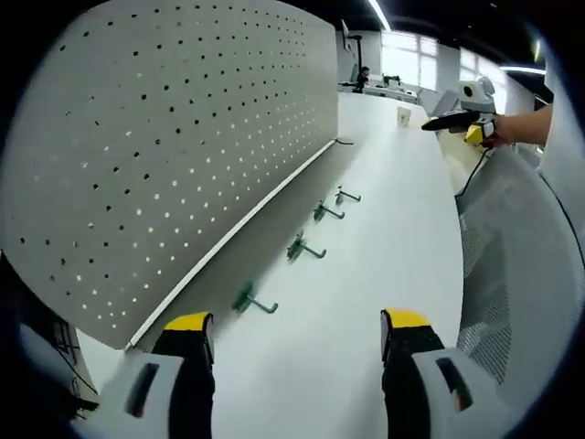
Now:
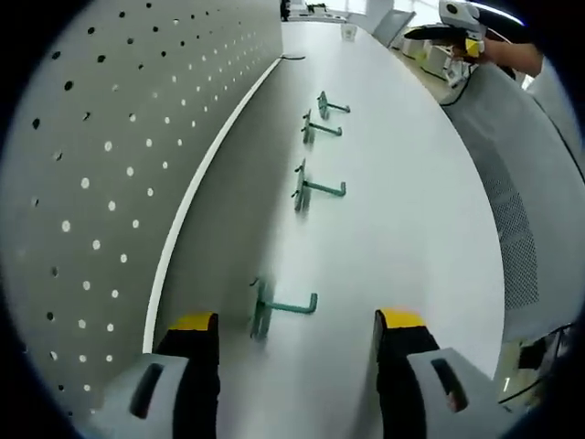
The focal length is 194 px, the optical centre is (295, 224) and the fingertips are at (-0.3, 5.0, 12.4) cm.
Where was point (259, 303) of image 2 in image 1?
[245, 294]
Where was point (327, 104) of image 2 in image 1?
[342, 193]
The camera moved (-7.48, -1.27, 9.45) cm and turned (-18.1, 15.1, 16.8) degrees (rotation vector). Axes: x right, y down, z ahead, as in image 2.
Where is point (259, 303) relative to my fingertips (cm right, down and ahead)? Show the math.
Same point in image 1: (245, 294)
Lens distortion: small
Corrected for the turn = (245, 294) rotated by (18.1, -15.1, -16.8) degrees = (207, 253)
Shift in x = 207 − 259 = -52 px
Pixels from centre = 207 − 295 = -88 px
Depth = (focal length × move right − pixels from centre × move ahead) / shift = (194 × (-7.48) − (-88) × 9.45) / (-52) = (-1451.12 − (-831.6)) / (-52) = -619.52 / (-52) = 11.9 cm
Right of the camera ≈ -2.4 cm
Down from the camera ≈ 5.3 cm
From the fingertips = (right, down, depth) − fingertips = (-2.4, 5.3, 11.9) − (-0.3, 5.0, 12.4) = (-2.1, 0.3, -0.5) cm
Between the fingers? maybe
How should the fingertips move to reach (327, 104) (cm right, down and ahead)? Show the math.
Same point in image 1: (342, 193)
Lens distortion: large, but it mostly cancels out here
Corrected for the turn = (342, 193) rotated by (18.1, -15.1, -16.8) degrees = (271, 120)
Shift in x = 271 − 327 = -56 px
Pixels from centre = 271 − 295 = -24 px
Depth = (focal length × move right − pixels from centre × move ahead) / shift = (194 × (-7.48) − (-24) × 9.45) / (-56) = (-1451.12 − (-226.8)) / (-56) = -1224.32 / (-56) = 21.9 cm
Right of the camera ≈ 4.2 cm
Down from the camera ≈ -15.8 cm
From the fingertips = (right, down, depth) − fingertips = (4.2, -15.8, 21.9) − (-0.3, 5.0, 12.4) = (4.5, -20.8, 9.5) cm
Between the fingers? no
